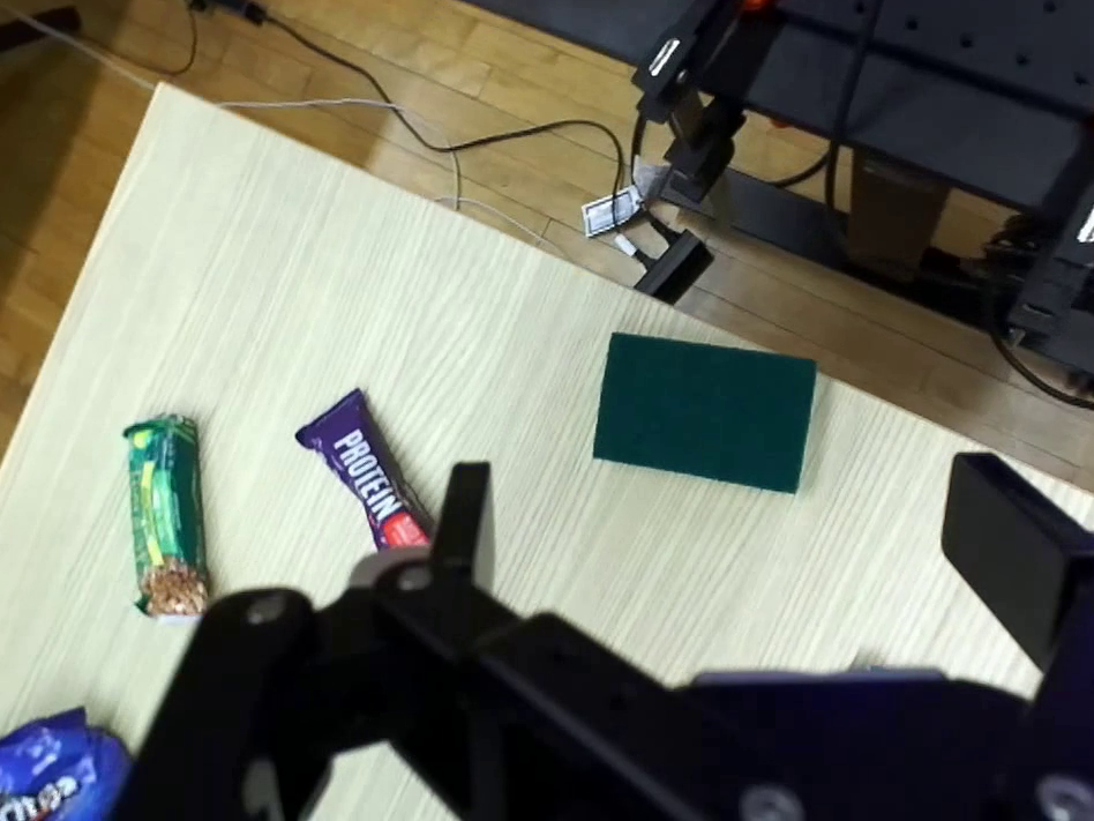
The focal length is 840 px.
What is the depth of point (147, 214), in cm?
58.6
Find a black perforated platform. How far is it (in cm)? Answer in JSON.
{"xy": [971, 116], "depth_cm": 39.1}
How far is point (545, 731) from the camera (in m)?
0.083
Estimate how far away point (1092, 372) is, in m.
0.954
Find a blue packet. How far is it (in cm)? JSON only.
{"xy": [42, 769], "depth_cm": 53.7}
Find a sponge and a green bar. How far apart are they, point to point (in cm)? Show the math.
Sponge: at (705, 413), depth ≈ 43.8 cm
Green bar: at (164, 516), depth ≈ 53.7 cm
Difference across the image ≈ 33.5 cm
Depth difference = 53.7 - 43.8 = 9.9 cm
Straight-line distance = √(difference across the image² + depth difference²) = √(33.5² + 9.9²) = 34.9 cm
